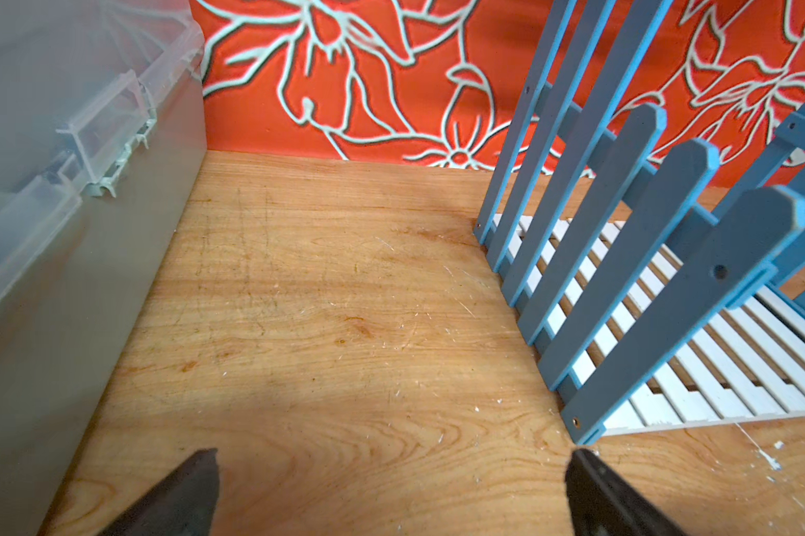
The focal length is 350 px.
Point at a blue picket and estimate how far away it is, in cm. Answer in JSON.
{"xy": [689, 167], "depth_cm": 14.7}
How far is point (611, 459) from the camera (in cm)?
21.8
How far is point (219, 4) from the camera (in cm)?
34.0
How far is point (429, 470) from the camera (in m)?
0.199
